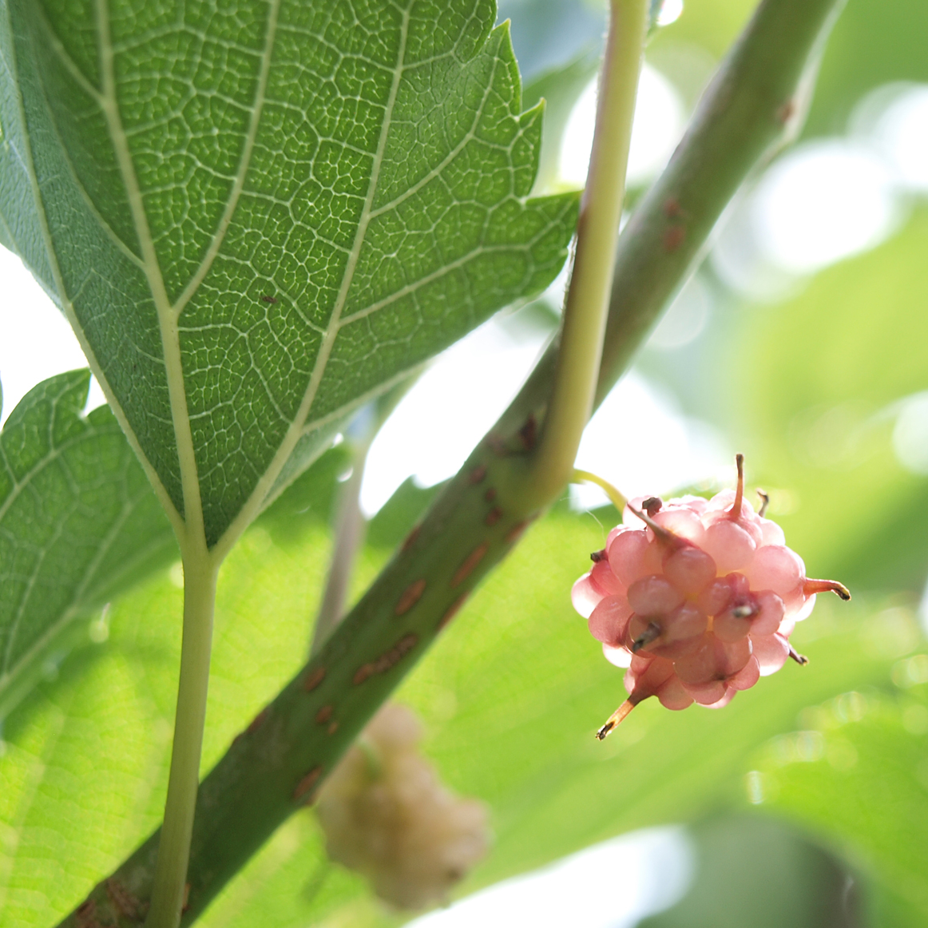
Between pixel (35, 812) and the unripe mulberry near (695, 600), the one that lies farther from the camera is pixel (35, 812).
Of pixel (9, 873) and pixel (152, 29), nearest the camera position is pixel (152, 29).
The estimated depth of the leaf stalk near (180, 757) from the camera is 9.5cm.
The camera's distance to pixel (261, 771) comes out to 10.0cm.
